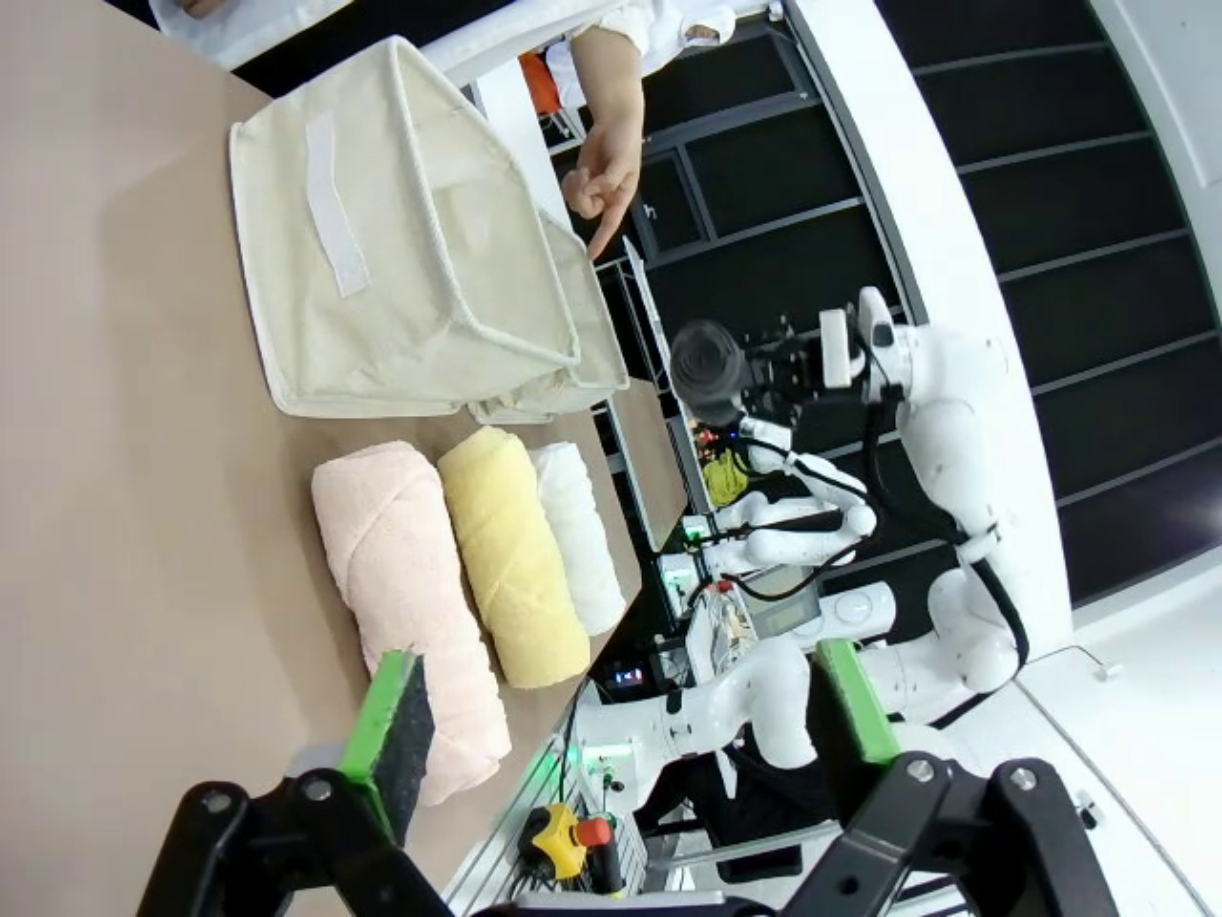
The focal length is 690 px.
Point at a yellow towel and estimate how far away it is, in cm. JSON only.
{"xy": [506, 543], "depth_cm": 56.1}
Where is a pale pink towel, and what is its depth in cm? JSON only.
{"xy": [379, 505], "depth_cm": 37.4}
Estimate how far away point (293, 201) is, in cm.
37.7
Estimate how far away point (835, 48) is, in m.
3.57
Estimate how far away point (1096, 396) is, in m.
3.51
